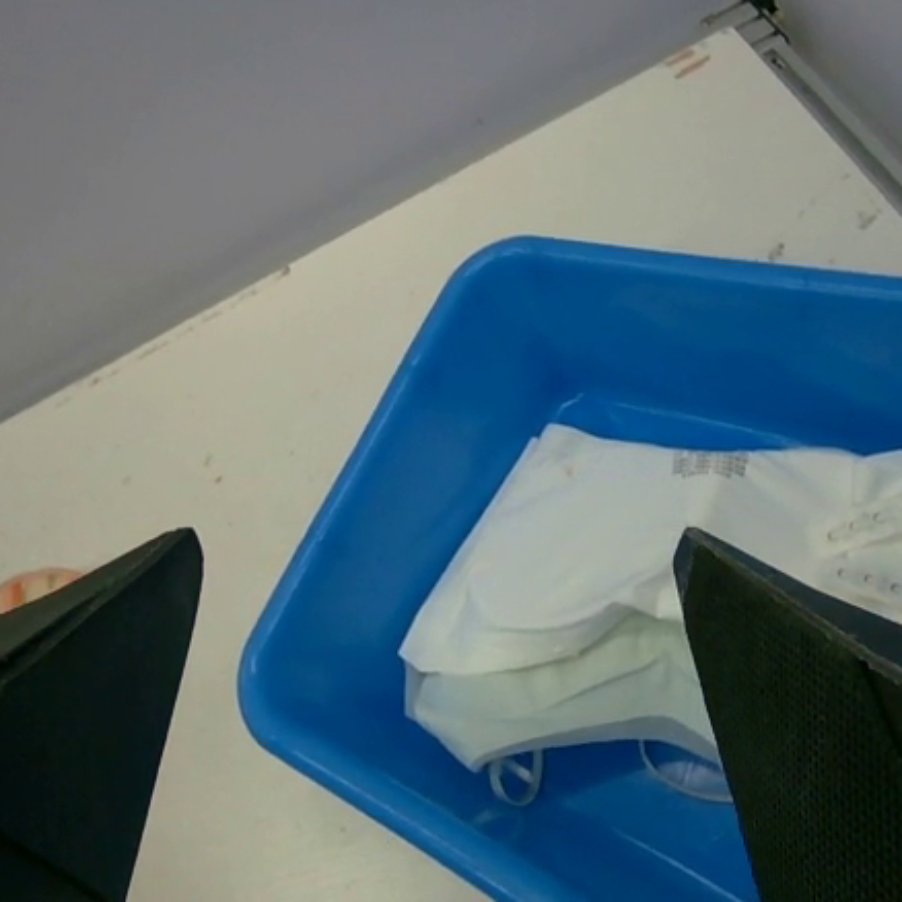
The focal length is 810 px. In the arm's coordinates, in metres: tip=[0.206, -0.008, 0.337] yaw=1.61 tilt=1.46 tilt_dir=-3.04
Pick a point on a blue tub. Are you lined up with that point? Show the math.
Blue tub: at (620, 344)
Spot straight below the gripper: (733, 778)
Offset right in the image ≈ -0.012 m
Offset up in the image ≈ 0.232 m
Image right, in the arm's axes = (cos(yaw), sin(yaw)) = (cos(1.61), sin(1.61)) = (-0.039, 0.999)
Image up, in the arm's axes = (-sin(yaw), cos(yaw)) = (-0.999, -0.039)
Move = offset right · image right + offset up · image up = -0.012 · (-0.039, 0.999) + 0.232 · (-0.999, -0.039) = (-0.231, -0.021) m
Goal = tip + move = (0.206, -0.008) + (-0.231, -0.021) = (-0.025, -0.029) m
Length of the move = √((-0.231)² + (-0.021)²) = 0.232 m
Lined up (within 0.02 m)? 0.232 ≥ 0.02, so no
